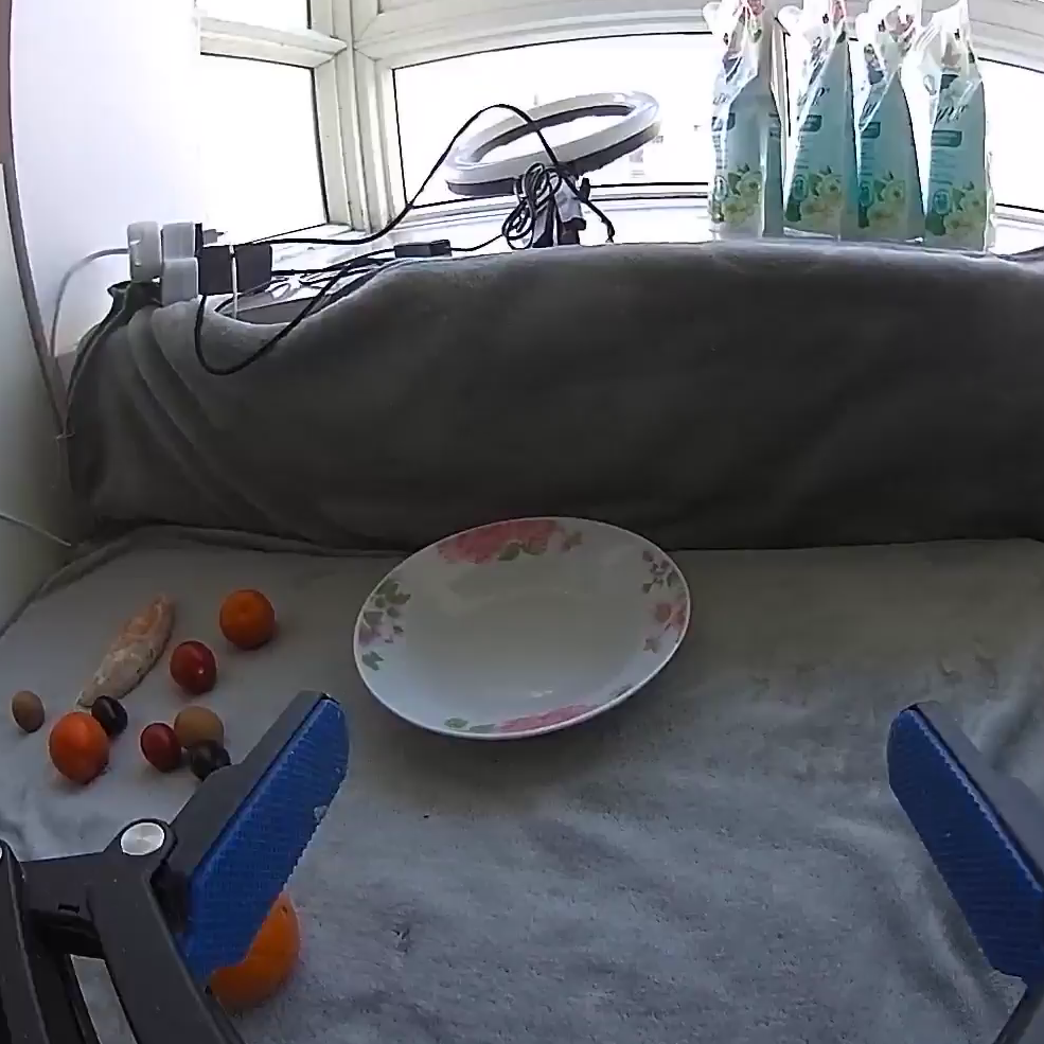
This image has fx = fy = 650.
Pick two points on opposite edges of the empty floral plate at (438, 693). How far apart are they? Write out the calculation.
Actual size ≈ 17.7 cm
Edges: (357, 666), (688, 589)
Size in pixels = √((688 − 357)² + (666 − 589)²) = 340 px
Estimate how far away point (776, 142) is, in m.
0.451
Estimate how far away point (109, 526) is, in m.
0.468
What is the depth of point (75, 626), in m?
0.376
